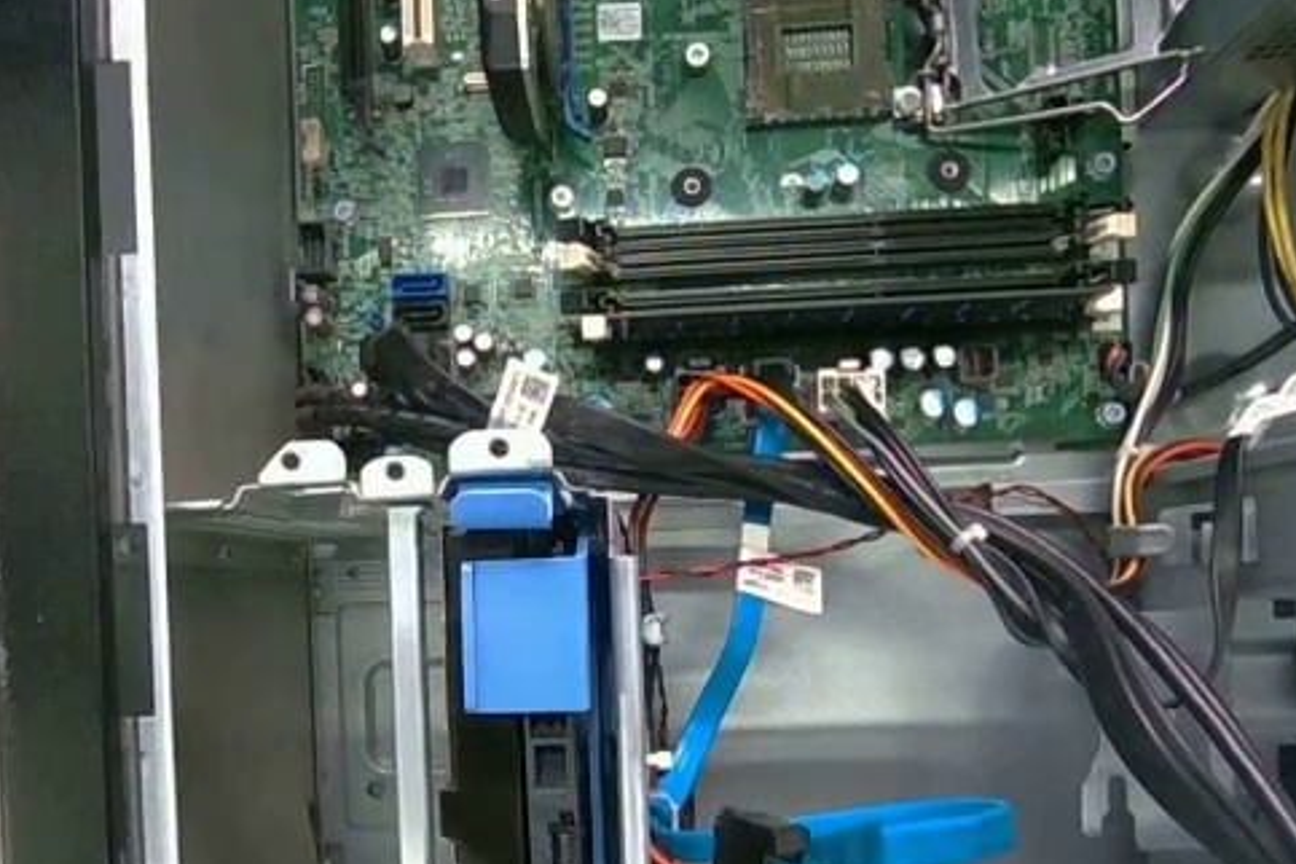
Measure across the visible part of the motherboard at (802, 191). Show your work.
Physical size ≈ 24.3 cm
Edge pixels: (299, 191), (1125, 191)
Apparent size = 1125 - 299 = 826 px
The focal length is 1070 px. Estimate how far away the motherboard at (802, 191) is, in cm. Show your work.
Depth = focal length × physical size / apparent size = 1070 × 24.3 / 826 = 31.5 cm
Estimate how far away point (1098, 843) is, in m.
0.32
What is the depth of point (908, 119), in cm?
31.0
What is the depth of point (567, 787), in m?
0.19
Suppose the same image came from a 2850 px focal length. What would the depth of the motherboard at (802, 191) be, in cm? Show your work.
Depth = focal length × physical size / apparent size = 2850 × 24.3 / 826 = 83.8 cm
